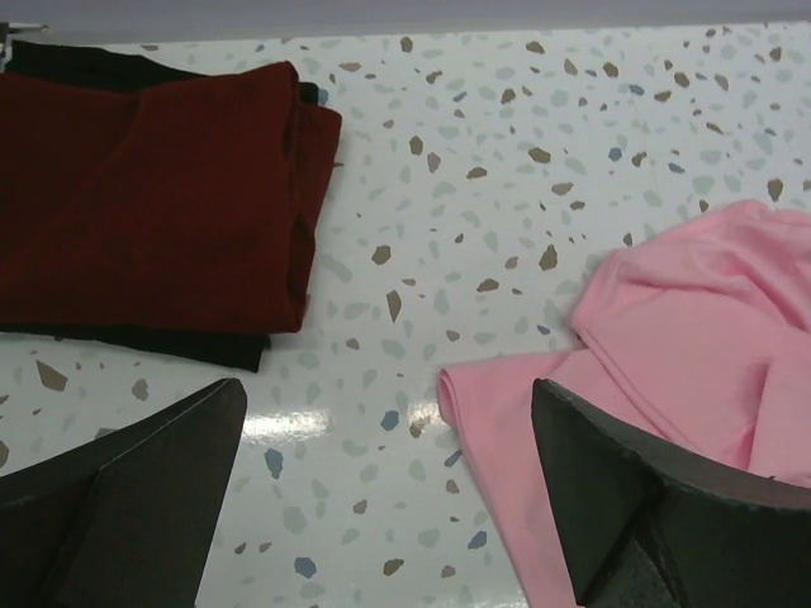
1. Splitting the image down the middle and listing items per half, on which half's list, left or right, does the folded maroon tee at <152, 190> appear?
left
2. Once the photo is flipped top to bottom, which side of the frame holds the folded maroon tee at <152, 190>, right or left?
left
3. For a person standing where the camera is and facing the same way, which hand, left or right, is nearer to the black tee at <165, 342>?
left
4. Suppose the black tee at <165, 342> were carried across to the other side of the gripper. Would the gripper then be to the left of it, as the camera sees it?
yes
